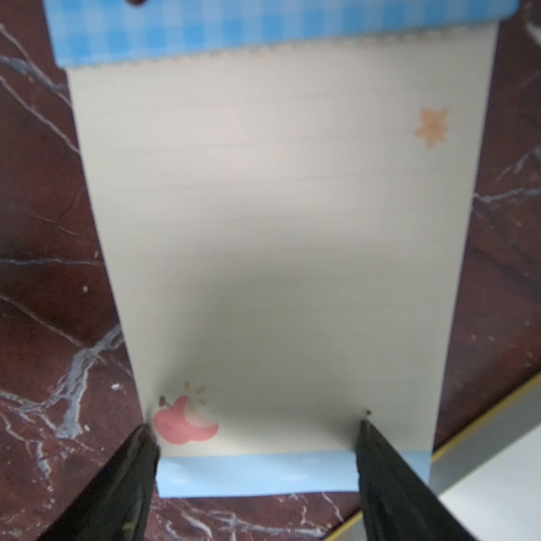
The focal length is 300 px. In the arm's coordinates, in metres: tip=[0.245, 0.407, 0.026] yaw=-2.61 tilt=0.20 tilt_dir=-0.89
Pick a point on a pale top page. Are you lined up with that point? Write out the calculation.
Pale top page: at (281, 170)
Going straight down, the gripper lands at: (254, 432)
Offset right in the image ≈ 0.006 m
Offset up in the image ≈ 0.074 m
Image right, in the arm's axes = (cos(yaw), sin(yaw)) = (cos(-2.61), sin(-2.61)) = (-0.862, -0.507)
Image up, in the arm's axes = (-sin(yaw), cos(yaw)) = (0.507, -0.862)
Move = offset right × image right + offset up × image up = 0.006 × (-0.862, -0.507) + 0.074 × (0.507, -0.862) = (0.032, -0.067) m
New position = tip + move = (0.245, 0.407) + (0.032, -0.067) = (0.277, 0.340) m
Length of the move = √(0.032² + (-0.067)²) = 0.074 m
Lined up (within 0.02 m)? 0.074 ≥ 0.02, so no
